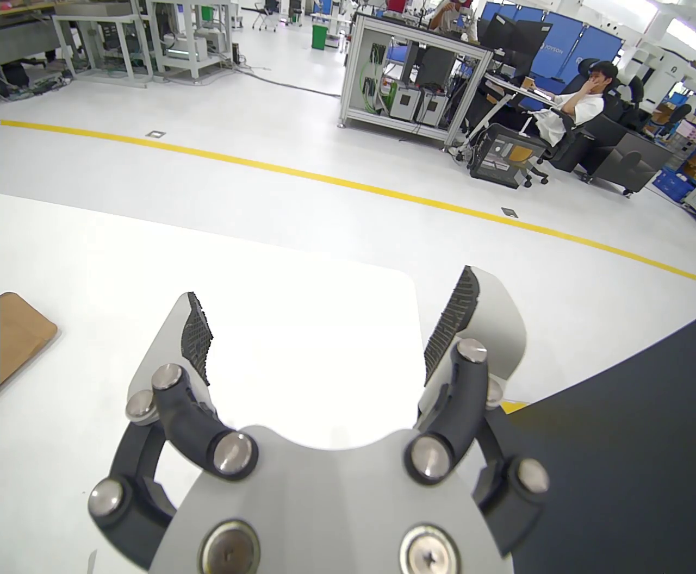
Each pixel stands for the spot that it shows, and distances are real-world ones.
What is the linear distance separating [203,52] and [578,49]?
703.3 centimetres

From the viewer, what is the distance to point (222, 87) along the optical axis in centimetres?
291.3

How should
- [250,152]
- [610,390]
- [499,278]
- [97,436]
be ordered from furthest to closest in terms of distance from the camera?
[250,152]
[499,278]
[610,390]
[97,436]

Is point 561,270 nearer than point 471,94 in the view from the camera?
Yes

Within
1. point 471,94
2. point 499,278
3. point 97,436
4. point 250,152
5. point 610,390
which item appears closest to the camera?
point 97,436

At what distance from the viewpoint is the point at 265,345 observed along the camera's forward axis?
1.083ft

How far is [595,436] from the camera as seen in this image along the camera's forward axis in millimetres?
547

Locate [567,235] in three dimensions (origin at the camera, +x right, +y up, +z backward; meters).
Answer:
(1.893, 0.400, -1.978)

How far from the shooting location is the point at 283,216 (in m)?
1.560

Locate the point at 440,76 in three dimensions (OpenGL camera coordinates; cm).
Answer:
(117.4, 232.6, -271.5)

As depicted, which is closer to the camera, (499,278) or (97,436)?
(97,436)

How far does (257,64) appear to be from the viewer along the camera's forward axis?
149.54 inches

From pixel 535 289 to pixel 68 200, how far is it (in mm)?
2756

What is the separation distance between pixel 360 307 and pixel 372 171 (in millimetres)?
1970

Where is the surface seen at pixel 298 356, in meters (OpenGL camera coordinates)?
(-0.047, -0.091, -0.327)

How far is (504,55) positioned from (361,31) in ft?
4.138

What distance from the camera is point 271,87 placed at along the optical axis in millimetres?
3146

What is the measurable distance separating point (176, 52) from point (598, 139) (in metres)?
4.977

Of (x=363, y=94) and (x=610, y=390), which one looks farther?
(x=363, y=94)

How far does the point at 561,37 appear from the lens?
447.7 cm

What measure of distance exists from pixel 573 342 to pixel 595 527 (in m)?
1.118

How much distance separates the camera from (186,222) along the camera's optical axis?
1.409m

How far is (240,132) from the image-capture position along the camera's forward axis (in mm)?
2179
